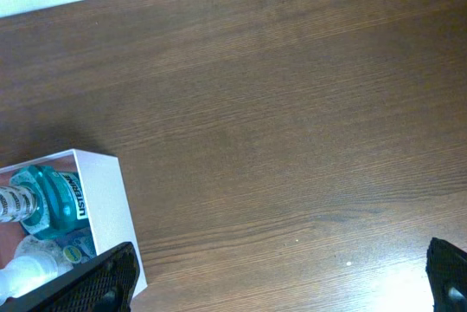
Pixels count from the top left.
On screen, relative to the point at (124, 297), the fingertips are higher.
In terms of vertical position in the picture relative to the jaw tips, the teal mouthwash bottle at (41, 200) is further up.
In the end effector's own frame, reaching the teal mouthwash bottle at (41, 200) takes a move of 23.2 centimeters to the left, 8.6 centimeters down and 16.0 centimeters forward.
